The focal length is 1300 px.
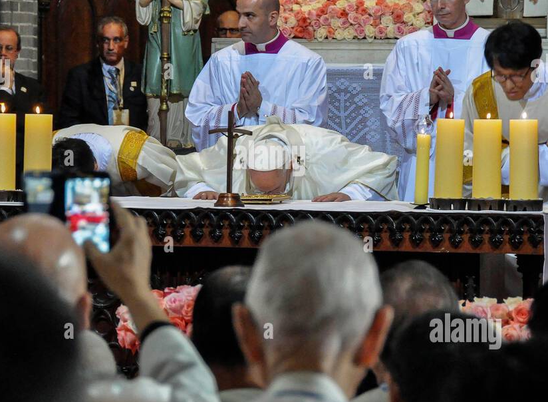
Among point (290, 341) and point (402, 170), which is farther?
point (402, 170)

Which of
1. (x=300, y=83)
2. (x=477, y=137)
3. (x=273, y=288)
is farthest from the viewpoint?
(x=300, y=83)

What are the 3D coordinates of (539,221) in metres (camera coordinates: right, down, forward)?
(0.86, 0.07, 4.23)

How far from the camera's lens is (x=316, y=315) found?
1.52m

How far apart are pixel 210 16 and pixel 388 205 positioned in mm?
7155

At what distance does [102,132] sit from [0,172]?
1.47 metres

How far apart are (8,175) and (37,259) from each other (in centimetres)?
302

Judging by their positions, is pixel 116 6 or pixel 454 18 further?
pixel 116 6

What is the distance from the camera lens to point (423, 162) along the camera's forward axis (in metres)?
4.71

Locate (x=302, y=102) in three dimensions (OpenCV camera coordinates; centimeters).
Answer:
(16, -53, 709)

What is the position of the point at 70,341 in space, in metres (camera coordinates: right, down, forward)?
(-0.25, 0.17, 1.61)

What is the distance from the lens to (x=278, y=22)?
831 centimetres

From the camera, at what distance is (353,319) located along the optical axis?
1.54 meters

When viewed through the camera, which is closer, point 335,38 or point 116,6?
point 335,38

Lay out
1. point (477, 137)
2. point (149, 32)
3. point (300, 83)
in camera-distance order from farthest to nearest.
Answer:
point (149, 32) → point (300, 83) → point (477, 137)

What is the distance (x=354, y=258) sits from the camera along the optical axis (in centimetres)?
155

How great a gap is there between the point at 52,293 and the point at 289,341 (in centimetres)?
30

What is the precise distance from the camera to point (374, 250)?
4468 millimetres

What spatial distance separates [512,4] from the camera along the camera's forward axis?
28.4 feet

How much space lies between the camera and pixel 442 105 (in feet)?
21.3

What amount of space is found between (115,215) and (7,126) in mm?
2814

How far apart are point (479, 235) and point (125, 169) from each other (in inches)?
88.4

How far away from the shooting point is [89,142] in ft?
19.6
